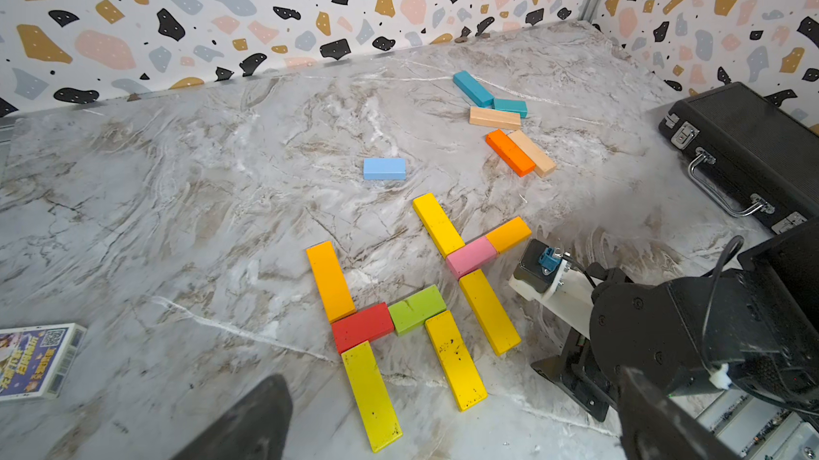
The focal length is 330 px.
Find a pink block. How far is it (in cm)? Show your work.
Position in the image: (479, 252)
Endpoints: (450, 269), (492, 245)
Apparent size = √((492 − 450)² + (269 − 245)²) = 48 px
Physical size ≈ 6.1 cm
Depth = focal length × physical size / apparent size = 330 × 6.1 / 48 = 41.9 cm
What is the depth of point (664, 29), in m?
0.751
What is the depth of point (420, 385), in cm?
33.7
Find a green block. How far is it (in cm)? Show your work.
Position in the image: (423, 305)
Endpoints: (393, 322), (441, 297)
Apparent size = √((441 − 393)² + (322 − 297)²) = 54 px
Physical size ≈ 5.8 cm
Depth = focal length × physical size / apparent size = 330 × 5.8 / 54 = 35.4 cm
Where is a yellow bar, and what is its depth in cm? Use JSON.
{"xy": [456, 360], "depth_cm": 34.0}
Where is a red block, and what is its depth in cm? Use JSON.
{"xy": [361, 328], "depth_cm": 34.7}
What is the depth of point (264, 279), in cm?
37.8
